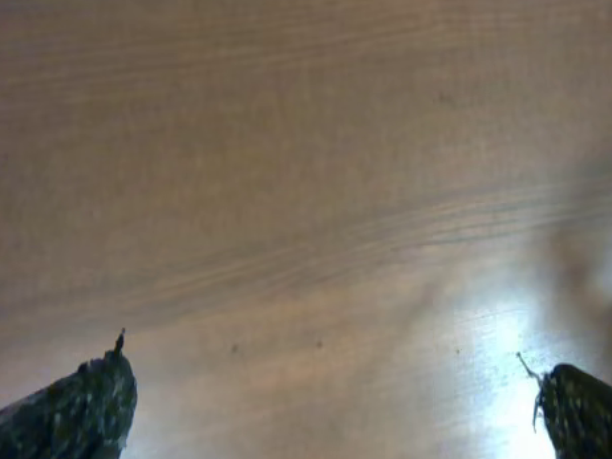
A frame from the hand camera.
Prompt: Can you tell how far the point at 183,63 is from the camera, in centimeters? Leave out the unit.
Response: 33.1

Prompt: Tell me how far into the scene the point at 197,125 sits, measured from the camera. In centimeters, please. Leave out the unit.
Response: 33.6

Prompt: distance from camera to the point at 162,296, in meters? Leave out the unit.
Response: 0.349

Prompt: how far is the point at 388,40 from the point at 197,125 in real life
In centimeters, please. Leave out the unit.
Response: 16.3

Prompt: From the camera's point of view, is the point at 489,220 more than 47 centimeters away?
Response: nope

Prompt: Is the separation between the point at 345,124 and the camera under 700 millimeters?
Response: yep

